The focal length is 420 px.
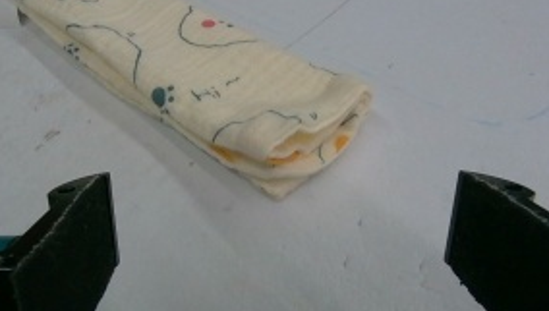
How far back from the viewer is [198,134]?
18.5 centimetres

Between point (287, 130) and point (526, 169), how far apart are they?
0.11 meters

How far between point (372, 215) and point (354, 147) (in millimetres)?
37

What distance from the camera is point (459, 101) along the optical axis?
0.709ft

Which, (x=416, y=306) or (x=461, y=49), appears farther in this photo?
(x=461, y=49)

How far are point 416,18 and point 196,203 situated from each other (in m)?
0.17

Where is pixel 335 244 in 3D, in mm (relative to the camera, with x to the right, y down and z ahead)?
(24, 36, 169)

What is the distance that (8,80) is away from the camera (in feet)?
0.81

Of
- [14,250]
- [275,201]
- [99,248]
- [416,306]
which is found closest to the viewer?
[14,250]

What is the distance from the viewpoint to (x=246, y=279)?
161mm

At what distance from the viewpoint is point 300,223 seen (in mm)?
176

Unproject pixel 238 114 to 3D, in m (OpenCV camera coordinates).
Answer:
(-0.016, -0.017, 0.179)

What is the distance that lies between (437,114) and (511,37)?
7.6 cm

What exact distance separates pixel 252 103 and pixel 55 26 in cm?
14.8

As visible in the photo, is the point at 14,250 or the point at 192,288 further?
the point at 192,288

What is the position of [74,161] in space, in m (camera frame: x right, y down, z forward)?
(-0.100, 0.003, 0.203)

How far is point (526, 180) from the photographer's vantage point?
0.18m

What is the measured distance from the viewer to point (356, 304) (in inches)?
6.05

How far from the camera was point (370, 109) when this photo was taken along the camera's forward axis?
215 mm

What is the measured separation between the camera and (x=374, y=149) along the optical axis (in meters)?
0.20

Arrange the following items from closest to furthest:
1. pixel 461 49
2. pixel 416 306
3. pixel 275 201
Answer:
pixel 416 306 < pixel 275 201 < pixel 461 49

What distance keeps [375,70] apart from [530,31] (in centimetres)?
9.0
